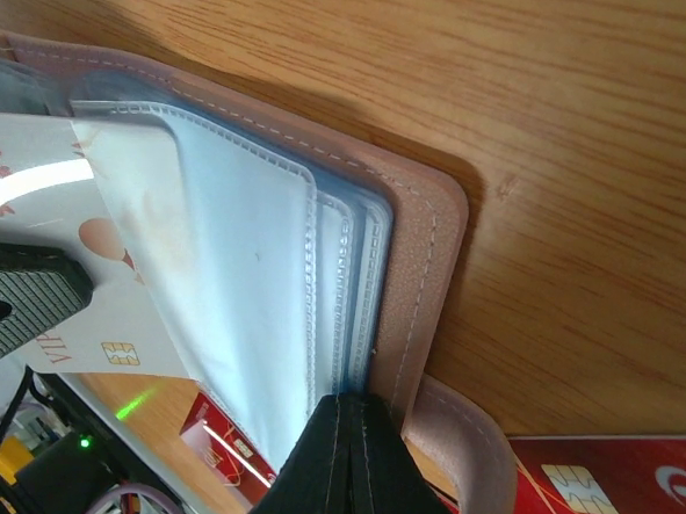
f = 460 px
How far is the surface at (45,498) located from the surface at (489,425)? A rough figure will do. Don't use digits. Answer: forty-one centimetres
In this photo, does the surface at (15,509) lie less than 14 centimetres from the point the shot was taken from? Return a boolean. Answer: false
Looking at this photo, what's the depth of the surface at (297,130)? A rough figure will do. Don't use digits. Answer: seven centimetres
Report the depth value at the surface at (45,498). A rough figure will do. Don't use digits. Answer: thirty-five centimetres
